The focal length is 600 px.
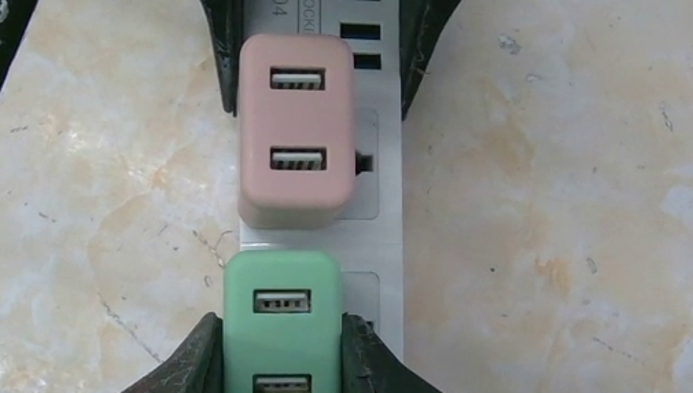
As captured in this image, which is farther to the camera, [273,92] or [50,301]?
[50,301]

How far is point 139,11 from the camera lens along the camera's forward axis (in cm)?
21.4

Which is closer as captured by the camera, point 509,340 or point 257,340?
point 257,340

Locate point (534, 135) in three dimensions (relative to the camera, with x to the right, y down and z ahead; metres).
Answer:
(0.068, -0.022, 0.223)

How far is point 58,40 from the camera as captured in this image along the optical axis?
0.687ft

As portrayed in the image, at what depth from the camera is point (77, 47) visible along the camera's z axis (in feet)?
0.688

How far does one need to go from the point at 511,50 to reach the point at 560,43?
0.74 inches

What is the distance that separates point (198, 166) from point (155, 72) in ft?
0.123

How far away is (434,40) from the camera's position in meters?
0.175

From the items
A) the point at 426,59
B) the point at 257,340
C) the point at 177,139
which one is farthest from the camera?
the point at 177,139

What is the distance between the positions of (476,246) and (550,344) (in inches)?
1.72

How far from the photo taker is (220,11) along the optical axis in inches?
6.40

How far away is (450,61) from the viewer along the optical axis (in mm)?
223

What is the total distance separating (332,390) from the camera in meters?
0.123

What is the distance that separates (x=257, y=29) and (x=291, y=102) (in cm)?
5.9

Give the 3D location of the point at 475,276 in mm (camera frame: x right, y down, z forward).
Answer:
(46, 29, 213)

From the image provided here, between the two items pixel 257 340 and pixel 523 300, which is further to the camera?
pixel 523 300

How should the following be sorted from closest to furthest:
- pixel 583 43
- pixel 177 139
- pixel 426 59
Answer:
pixel 426 59, pixel 177 139, pixel 583 43

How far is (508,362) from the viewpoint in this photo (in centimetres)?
21.0

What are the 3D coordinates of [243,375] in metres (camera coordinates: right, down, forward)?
(-0.022, 0.037, 0.121)

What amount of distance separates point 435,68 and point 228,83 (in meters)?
0.078

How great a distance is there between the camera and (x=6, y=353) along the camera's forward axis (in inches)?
7.58

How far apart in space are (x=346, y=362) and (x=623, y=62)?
171 millimetres
